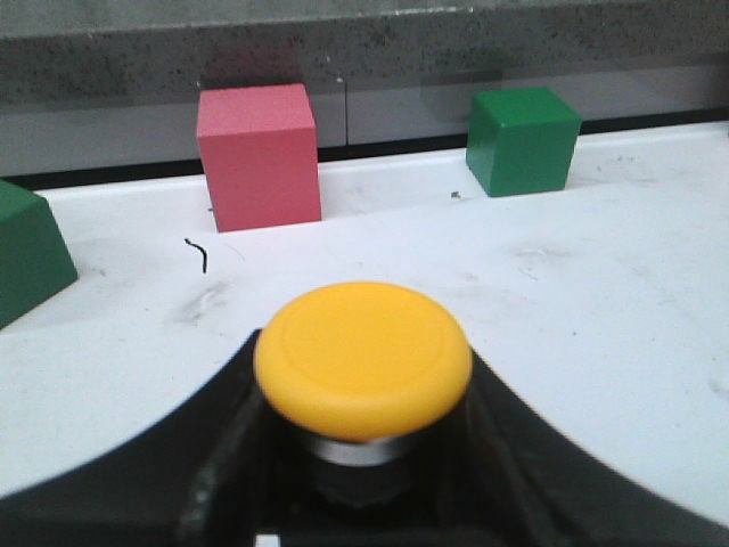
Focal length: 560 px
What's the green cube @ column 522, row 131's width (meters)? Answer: 0.063 meters
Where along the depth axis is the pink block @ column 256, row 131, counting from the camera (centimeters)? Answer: 28.1 centimeters
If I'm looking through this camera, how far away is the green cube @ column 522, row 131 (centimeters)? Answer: 31.5 centimeters
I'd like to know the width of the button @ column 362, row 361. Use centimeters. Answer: 3.7 centimeters
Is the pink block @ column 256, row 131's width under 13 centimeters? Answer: yes
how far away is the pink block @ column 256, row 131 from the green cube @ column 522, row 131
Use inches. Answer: 5.8 inches
